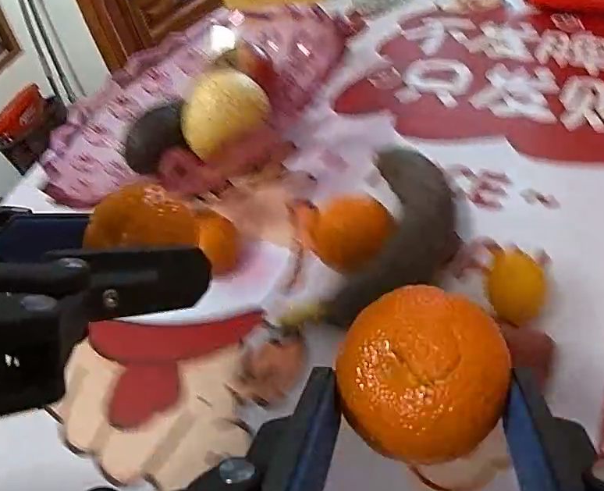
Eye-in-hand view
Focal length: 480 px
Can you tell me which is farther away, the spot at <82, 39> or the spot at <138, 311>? the spot at <82, 39>
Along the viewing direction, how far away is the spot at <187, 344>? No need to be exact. about 28 cm
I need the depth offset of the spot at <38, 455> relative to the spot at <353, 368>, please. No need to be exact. about 15 cm
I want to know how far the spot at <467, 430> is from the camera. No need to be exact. about 10 cm
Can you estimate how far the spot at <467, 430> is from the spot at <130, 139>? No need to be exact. about 35 cm
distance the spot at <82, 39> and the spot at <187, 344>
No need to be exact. about 140 cm
